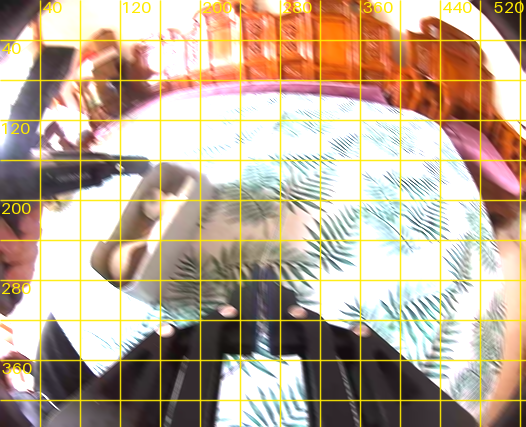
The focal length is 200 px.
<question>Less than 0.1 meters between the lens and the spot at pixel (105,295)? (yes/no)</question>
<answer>No.</answer>
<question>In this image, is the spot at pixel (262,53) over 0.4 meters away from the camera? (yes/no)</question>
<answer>Yes.</answer>
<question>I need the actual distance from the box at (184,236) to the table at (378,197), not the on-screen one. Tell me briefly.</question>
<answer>Roughly 0.282 meters in a straight line.</answer>
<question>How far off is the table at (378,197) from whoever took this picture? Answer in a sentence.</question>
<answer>The table at (378,197) sits about 0.267 meters away.</answer>
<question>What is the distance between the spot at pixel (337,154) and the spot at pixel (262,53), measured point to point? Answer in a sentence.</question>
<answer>It comes to 1.105 meters.</answer>
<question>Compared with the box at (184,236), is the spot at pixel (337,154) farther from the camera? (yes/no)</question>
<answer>Yes.</answer>
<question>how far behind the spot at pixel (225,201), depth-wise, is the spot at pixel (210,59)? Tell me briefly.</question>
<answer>0.737 meters.</answer>
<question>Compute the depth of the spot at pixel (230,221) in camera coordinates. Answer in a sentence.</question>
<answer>The spot at pixel (230,221) sits about 0.277 meters away.</answer>
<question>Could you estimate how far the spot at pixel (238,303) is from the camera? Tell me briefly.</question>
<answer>Around 0.087 meters.</answer>
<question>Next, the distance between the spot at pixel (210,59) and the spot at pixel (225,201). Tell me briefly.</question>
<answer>Somewhere around 1.360 meters.</answer>
